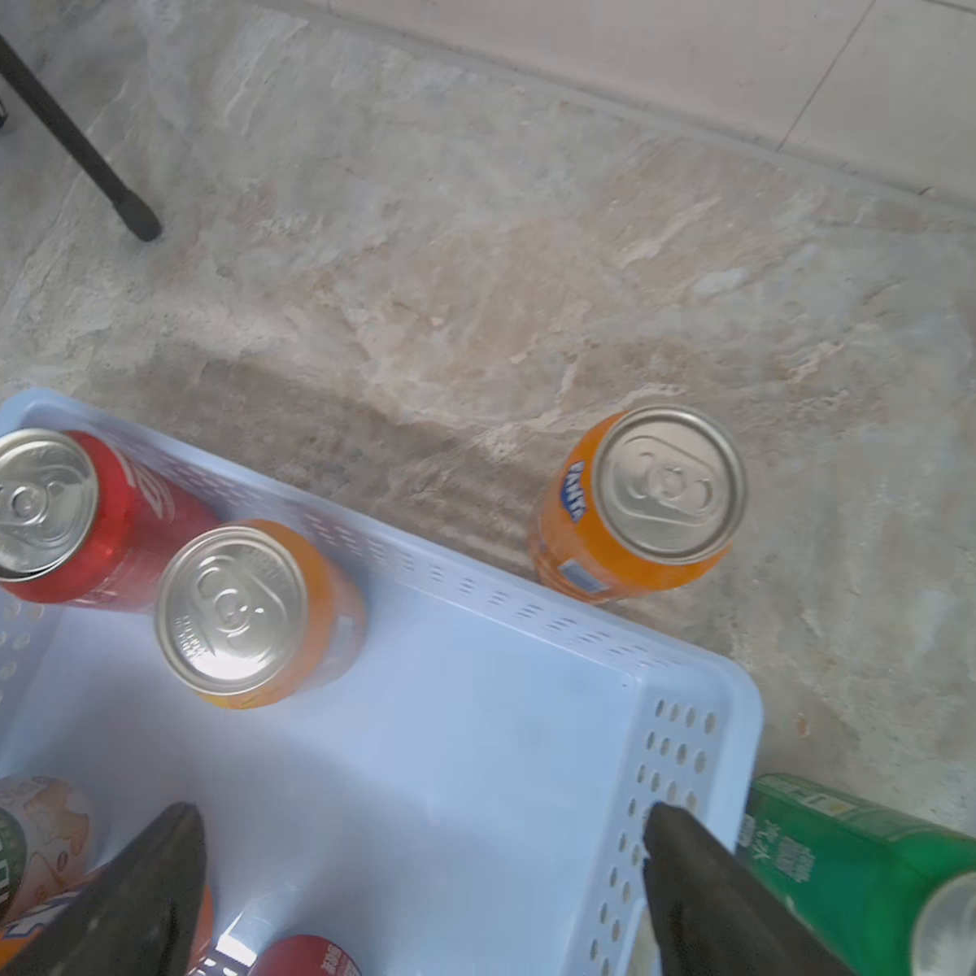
If you swept your gaze across the photo from one side edge to the other, which edge, right or left, should you start from to reach the orange aluminium can at 638,513 as late as possible?
Left.

Suppose the orange aluminium can at 638,513 is pushed on its right side, camera view. Does it slide toward the red can at 75,523?
Yes.

When adding a border on one side to centre the red can at 75,523, which side gets the border, right or left?
Left.

